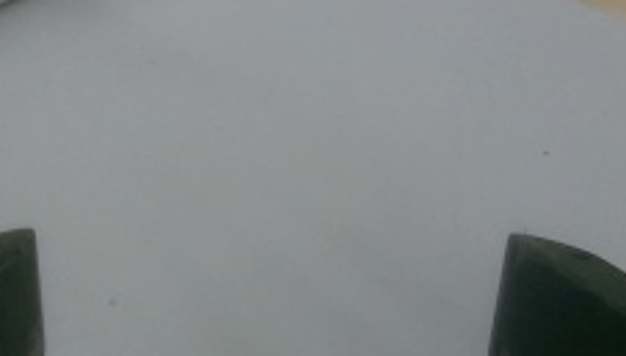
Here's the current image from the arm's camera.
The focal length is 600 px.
- distant one of the spot at pixel <351, 48>, the spot at pixel <514, 293>: spot at pixel <351, 48>
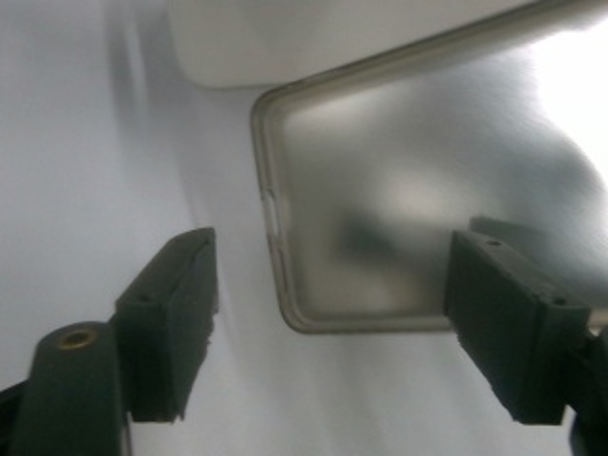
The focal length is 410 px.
- distant one of the spot at pixel <61, 21>, the spot at pixel <523, 411>: spot at pixel <61, 21>
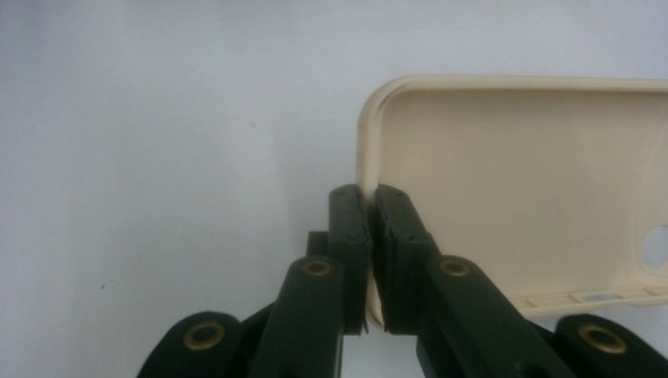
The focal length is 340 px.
- distant one of the spot at pixel <315, 18>, the spot at pixel <328, 301>: spot at pixel <315, 18>
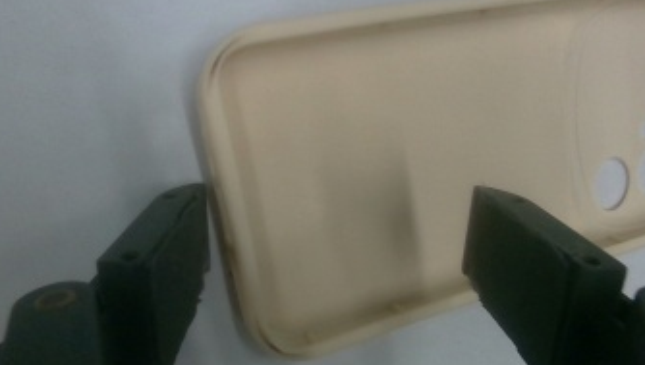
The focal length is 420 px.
- distant one of the spot at pixel <149, 29>, the spot at pixel <549, 95>: spot at pixel <549, 95>
